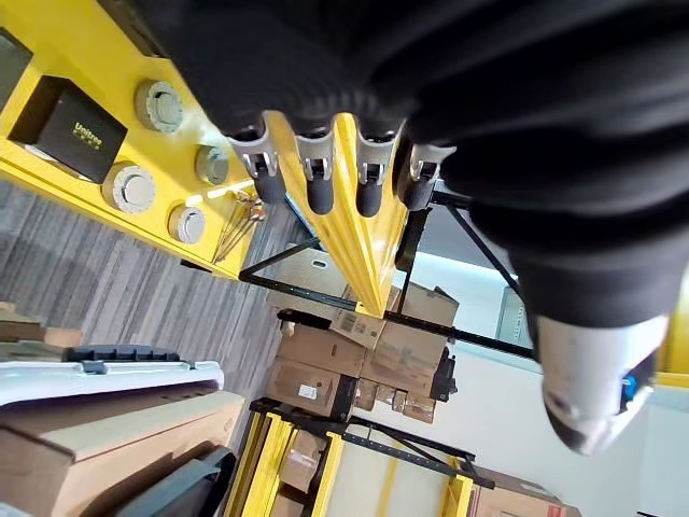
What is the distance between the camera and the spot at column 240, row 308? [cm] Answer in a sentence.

The estimated depth of the spot at column 240, row 308 from the camera is 154.1 centimetres.

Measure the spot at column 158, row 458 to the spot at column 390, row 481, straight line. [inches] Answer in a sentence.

The actual distance between the spot at column 158, row 458 and the spot at column 390, row 481 is close to 79.8 inches.

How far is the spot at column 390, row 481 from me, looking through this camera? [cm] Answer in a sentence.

Along the camera's viewing axis, the spot at column 390, row 481 is 202.6 centimetres out.

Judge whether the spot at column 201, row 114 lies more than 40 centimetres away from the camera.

yes

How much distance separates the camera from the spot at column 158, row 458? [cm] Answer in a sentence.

The z-distance from the camera to the spot at column 158, row 458 is 34.0 centimetres.

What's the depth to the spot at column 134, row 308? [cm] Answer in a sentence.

Along the camera's viewing axis, the spot at column 134, row 308 is 94.9 centimetres out.

